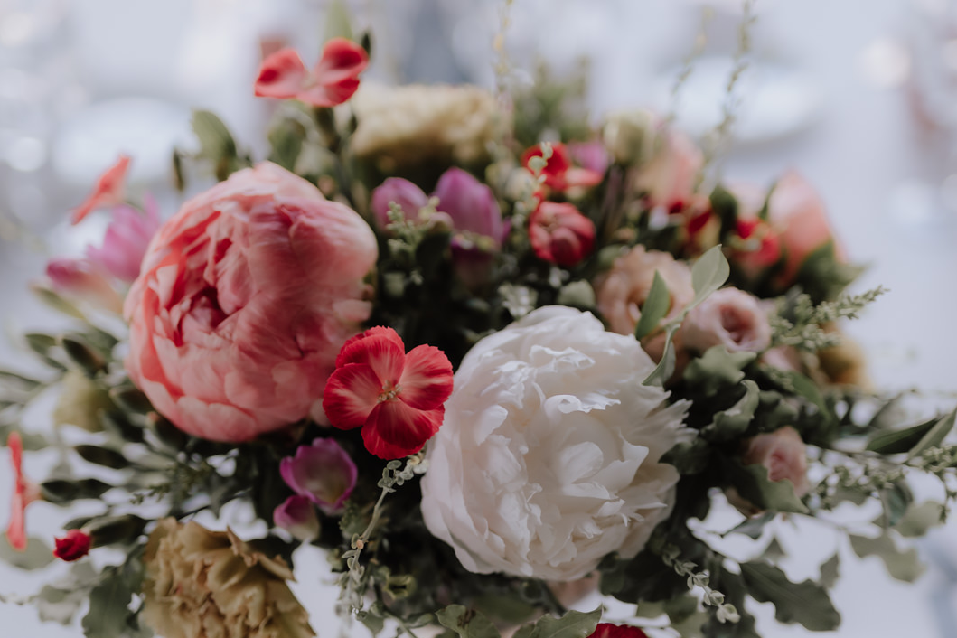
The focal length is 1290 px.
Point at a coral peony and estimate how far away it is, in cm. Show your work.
Pixel: (248, 304)
Edge pixels: (177, 426), (315, 190)
Size in pixels = sqrt((315 - 177)^2 + (426 - 190)^2) = 273 px
True size ≈ 10.5 cm
Depth = focal length * true size / size in pixels = 1290 * 10.5 / 273 = 49.6 cm
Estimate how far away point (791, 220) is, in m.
0.609
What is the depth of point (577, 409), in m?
0.464
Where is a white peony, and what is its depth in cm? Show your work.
Pixel: (553, 450)
Edge pixels: (483, 572), (618, 333)
Size in pixels = sqrt((618 - 483)^2 + (572 - 333)^2) = 274 px
True size ≈ 10.0 cm
Depth = focal length * true size / size in pixels = 1290 * 10.0 / 274 = 47.1 cm
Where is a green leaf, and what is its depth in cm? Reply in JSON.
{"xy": [554, 634], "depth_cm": 48.6}
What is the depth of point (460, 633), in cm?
49.2
